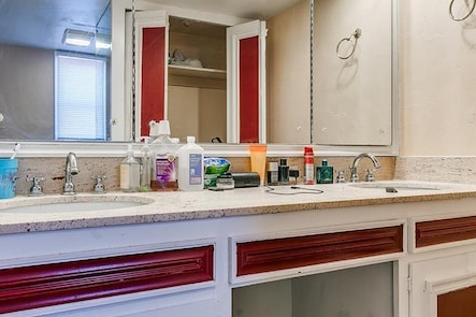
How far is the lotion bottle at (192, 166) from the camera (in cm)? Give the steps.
Edges: (190, 136), (190, 190)
Actual size ≈ 20.7 cm
Size in pixels = 190 - 136 = 54 px
Focal length ≈ 380 px
Distance = focal length × actual size / size in pixels = 380 × 20.7 / 54 = 145.7 cm
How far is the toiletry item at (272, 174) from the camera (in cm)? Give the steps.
Edges: (272, 161), (272, 185)
Actual size ≈ 10.7 cm
Size in pixels = 185 - 161 = 24 px
Distance = focal length × actual size / size in pixels = 380 × 10.7 / 24 = 169.4 cm
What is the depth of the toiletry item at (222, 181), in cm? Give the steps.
Edges: (208, 187), (234, 183)
Actual size ≈ 10.6 cm
Size in pixels = √((234 - 208)² + (187 - 183)²) = 26 px
Distance = focal length × actual size / size in pixels = 380 × 10.6 / 26 = 154.9 cm
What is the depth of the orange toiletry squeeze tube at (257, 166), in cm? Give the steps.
Edges: (260, 143), (260, 184)
Actual size ≈ 18.0 cm
Size in pixels = 184 - 143 = 41 px
Distance = focal length × actual size / size in pixels = 380 × 18.0 / 41 = 166.8 cm
